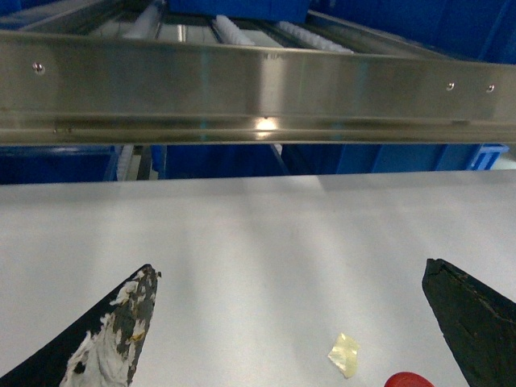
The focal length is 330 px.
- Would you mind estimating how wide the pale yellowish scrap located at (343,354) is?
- 2.2 cm
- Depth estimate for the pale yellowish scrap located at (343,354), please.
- 28.2 cm
